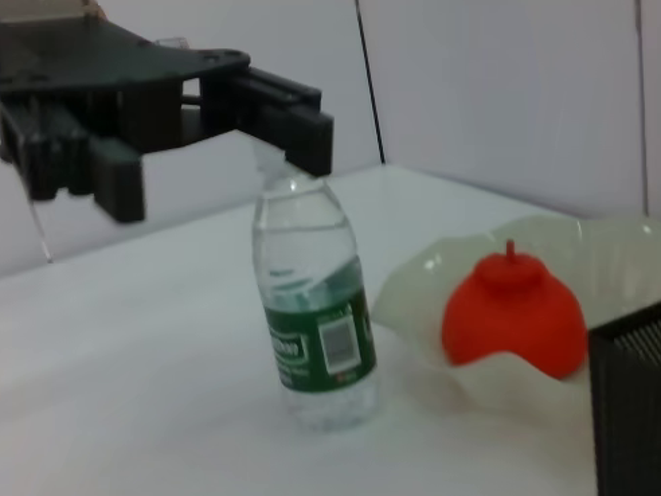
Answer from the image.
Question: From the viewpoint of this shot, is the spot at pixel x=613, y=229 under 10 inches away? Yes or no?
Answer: no

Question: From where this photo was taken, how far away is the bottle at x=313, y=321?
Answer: 17.5 inches

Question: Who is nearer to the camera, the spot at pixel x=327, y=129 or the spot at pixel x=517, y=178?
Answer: the spot at pixel x=327, y=129

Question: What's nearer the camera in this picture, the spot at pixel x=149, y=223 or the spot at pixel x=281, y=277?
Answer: the spot at pixel x=281, y=277

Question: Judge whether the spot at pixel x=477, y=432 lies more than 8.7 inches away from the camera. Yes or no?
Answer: yes

